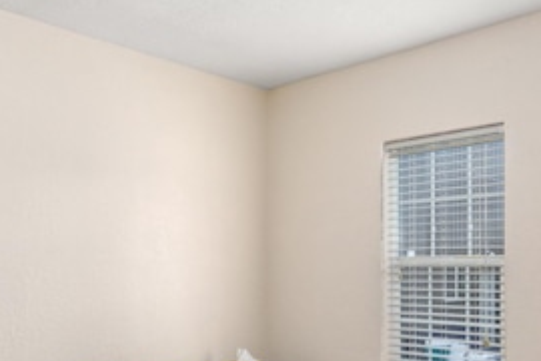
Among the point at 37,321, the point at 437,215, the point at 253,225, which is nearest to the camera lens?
the point at 37,321

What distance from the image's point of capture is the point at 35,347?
9.66 ft

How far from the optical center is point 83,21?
3.22 meters

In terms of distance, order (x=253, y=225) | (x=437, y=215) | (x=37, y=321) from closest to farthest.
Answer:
(x=37, y=321)
(x=437, y=215)
(x=253, y=225)

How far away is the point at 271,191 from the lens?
4283mm

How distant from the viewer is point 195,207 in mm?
3855

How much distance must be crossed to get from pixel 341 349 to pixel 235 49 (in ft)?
6.15

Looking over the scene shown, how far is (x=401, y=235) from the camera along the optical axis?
3675 mm

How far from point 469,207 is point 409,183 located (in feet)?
1.32

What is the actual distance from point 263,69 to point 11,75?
60.7 inches

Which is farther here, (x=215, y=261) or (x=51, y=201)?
(x=215, y=261)

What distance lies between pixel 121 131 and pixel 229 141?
839 millimetres

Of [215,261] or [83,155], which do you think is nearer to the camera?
[83,155]

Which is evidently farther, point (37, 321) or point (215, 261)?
point (215, 261)

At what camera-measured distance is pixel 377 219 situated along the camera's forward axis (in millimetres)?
3700

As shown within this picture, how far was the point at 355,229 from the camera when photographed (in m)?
3.78

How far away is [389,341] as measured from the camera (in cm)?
358

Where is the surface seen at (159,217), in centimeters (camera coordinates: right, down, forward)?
(-66, 23, 364)

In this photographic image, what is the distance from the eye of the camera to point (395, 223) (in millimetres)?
3708

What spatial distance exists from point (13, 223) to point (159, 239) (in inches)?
35.4

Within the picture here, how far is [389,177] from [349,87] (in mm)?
617

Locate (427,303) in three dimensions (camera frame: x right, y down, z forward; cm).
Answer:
(88, 70, 349)

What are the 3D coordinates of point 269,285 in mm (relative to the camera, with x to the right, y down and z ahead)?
(-14, 725, 4201)
